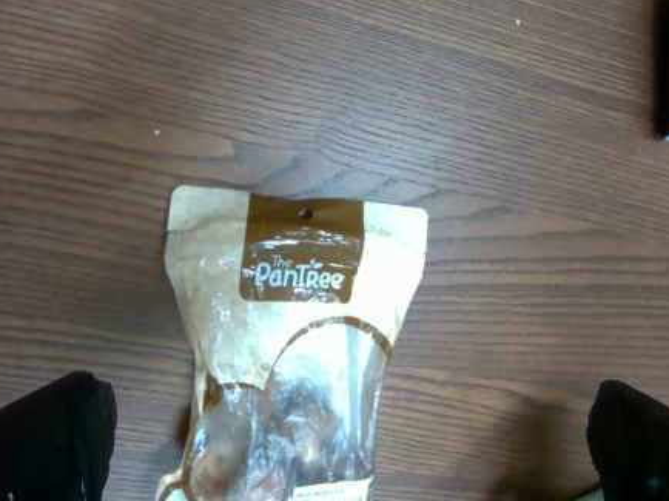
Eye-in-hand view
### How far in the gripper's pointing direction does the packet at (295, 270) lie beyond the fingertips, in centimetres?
17.7cm

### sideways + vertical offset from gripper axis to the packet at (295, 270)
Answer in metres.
Left by 0.029m, then down by 0.079m

